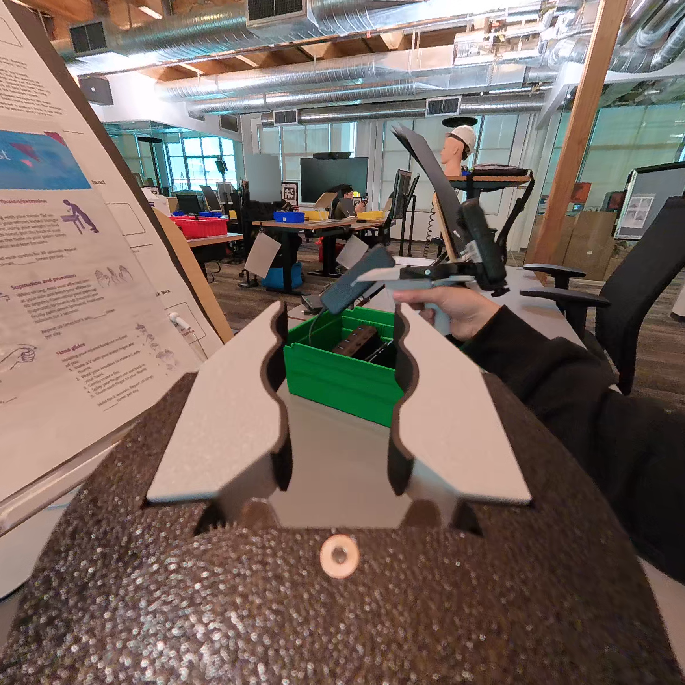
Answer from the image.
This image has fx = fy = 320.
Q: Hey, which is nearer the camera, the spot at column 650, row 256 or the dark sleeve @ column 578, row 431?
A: The dark sleeve @ column 578, row 431.
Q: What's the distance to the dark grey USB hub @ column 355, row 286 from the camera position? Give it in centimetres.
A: 46 cm.
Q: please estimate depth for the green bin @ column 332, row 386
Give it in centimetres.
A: 48 cm.
